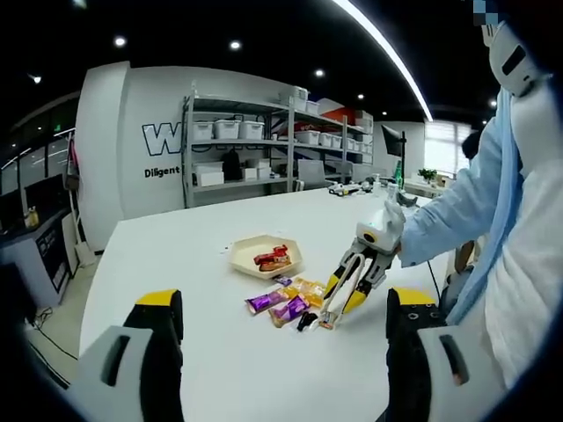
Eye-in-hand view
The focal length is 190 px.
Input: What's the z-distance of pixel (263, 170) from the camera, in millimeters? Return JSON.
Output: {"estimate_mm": 2785}
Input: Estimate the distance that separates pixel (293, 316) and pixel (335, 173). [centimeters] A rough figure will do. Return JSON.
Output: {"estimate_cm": 397}
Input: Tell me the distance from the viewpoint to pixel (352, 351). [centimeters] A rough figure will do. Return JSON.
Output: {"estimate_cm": 23}
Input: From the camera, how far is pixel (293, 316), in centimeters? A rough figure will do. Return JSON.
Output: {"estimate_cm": 32}
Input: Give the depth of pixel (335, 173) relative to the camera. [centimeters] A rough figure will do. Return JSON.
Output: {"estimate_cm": 399}
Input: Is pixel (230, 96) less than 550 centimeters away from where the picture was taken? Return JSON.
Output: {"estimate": true}
